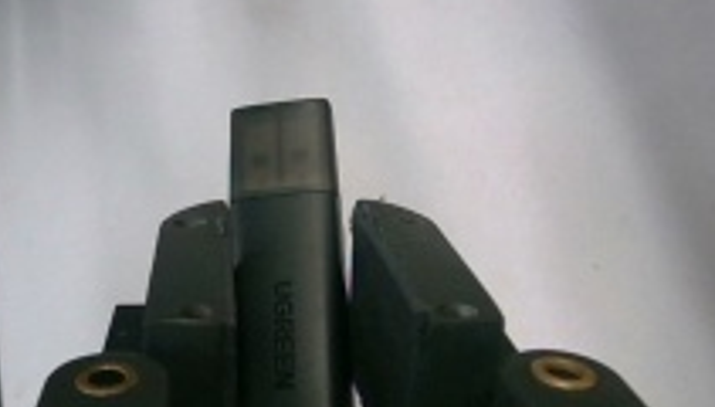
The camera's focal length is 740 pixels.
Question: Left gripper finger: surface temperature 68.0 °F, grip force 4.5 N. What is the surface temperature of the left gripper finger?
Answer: The left gripper finger's surface temperature is 68.0 °F.

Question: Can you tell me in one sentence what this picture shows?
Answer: A dark gripper holds a dark grey UGREEN USB device with a translucent cap between its two fingers, in front of a plain whitish background.

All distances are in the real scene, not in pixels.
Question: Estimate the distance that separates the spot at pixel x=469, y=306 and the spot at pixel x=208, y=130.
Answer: Best guess: 0.186 m.

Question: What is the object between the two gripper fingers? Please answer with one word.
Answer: Dongle

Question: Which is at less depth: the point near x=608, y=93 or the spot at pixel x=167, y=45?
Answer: Going with the point near x=608, y=93.

